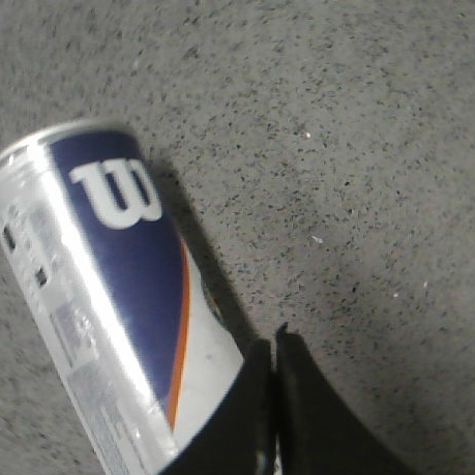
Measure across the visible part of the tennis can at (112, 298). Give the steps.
Actual size ≈ 6.6 cm
Edge pixels: (40, 334), (193, 259)
Size in the image = √((193 − 40)² + (334 − 259)²) = 170 px
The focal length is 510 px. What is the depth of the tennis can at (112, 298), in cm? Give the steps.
Depth = focal length × actual size ÷ size in the image = 510 × 6.6 ÷ 170 = 19.8 cm
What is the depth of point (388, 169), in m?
0.293
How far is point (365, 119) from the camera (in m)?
0.297
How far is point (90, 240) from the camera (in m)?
0.190
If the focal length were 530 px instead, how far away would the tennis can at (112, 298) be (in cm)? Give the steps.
Depth = focal length × actual size ÷ size in the image = 530 × 6.6 ÷ 170 = 20.6 cm
